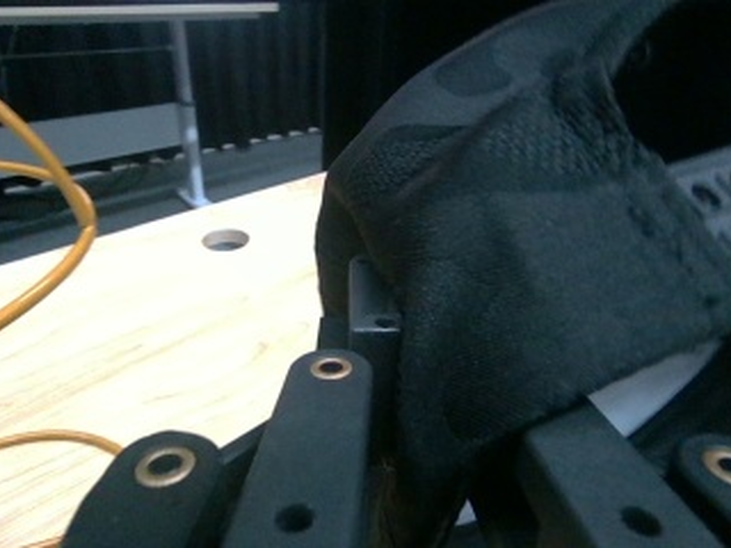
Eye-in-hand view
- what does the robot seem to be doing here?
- gripping a dark cloth item
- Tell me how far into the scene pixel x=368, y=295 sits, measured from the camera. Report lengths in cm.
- approx. 9.1 cm
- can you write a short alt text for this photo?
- a black robot gripper holds a piece of dark fabric over a light wooden table, with an orange cable off to the left.
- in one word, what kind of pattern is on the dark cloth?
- camouflage
